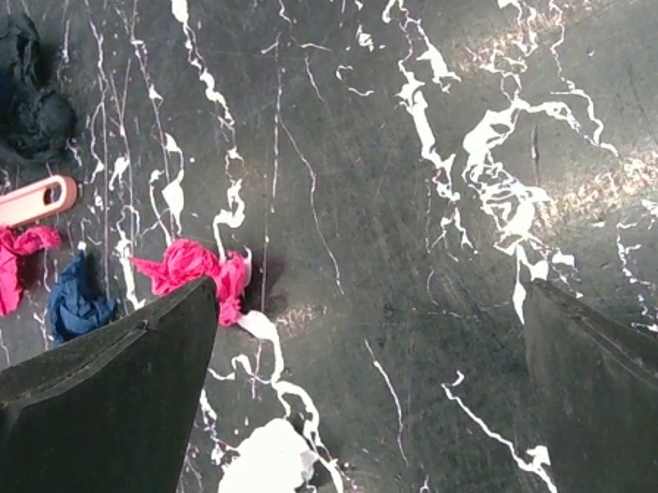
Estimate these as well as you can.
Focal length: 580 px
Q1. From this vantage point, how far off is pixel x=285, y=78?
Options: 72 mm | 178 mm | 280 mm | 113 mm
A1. 280 mm

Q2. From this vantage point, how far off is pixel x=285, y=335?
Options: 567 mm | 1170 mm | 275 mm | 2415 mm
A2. 275 mm

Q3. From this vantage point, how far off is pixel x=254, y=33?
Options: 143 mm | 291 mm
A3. 291 mm

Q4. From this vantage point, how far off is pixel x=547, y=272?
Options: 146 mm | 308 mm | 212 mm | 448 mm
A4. 212 mm

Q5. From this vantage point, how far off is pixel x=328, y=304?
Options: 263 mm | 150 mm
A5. 263 mm

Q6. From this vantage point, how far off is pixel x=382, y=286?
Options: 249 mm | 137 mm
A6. 249 mm

